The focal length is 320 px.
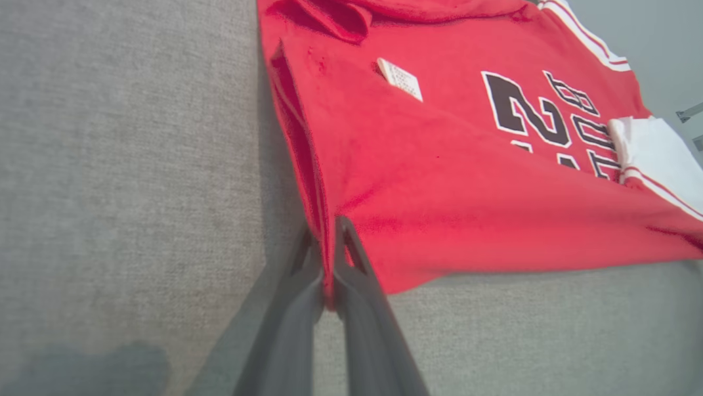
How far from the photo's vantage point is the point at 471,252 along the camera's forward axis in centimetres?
15.8

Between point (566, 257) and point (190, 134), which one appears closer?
point (190, 134)

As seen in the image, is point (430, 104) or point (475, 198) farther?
point (430, 104)

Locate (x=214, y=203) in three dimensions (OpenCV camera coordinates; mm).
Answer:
(-48, 2, 110)

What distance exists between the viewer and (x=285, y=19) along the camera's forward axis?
151mm

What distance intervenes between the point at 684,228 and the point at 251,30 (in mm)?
349

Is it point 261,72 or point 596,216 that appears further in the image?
point 596,216

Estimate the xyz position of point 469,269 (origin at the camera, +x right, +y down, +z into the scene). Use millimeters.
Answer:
(56, 34, 156)

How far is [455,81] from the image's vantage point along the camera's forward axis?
20.1 cm

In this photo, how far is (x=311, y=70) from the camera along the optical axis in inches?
5.41

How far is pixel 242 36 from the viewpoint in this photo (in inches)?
5.41

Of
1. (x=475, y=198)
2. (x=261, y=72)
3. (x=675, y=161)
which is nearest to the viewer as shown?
(x=261, y=72)

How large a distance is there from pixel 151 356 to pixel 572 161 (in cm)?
26.7

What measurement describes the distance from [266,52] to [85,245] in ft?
0.325

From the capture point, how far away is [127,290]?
9.2 cm

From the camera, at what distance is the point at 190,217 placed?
105 mm

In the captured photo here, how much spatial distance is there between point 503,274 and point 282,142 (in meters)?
0.131

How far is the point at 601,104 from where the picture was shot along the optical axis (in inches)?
11.88

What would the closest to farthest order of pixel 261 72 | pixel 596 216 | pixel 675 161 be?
pixel 261 72, pixel 596 216, pixel 675 161

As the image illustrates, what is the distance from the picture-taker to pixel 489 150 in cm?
16.9

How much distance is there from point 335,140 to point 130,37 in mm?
85

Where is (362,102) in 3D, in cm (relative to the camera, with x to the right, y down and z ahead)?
(0.5, -4.2, 14.4)

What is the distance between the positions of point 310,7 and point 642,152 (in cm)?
28.8
